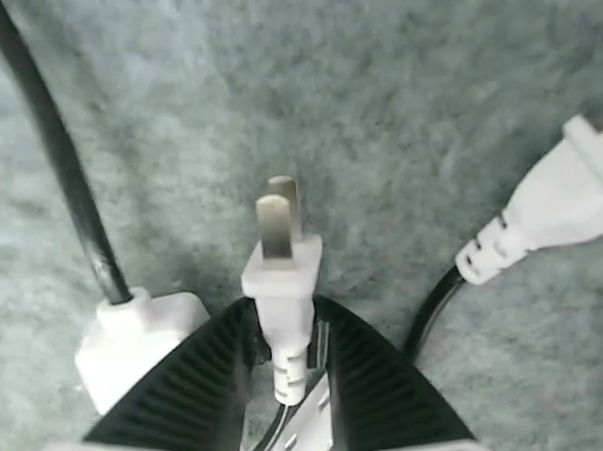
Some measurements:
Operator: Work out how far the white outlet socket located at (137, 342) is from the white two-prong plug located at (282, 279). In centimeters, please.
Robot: 3.8 centimetres.
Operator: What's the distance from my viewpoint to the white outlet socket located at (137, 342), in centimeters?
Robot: 10.9 centimetres.
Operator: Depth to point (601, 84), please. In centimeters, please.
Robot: 9.5 centimetres.
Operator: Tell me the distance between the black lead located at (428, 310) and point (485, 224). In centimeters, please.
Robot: 2.7 centimetres.
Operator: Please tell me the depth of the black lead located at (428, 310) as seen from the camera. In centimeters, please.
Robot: 12.2 centimetres.
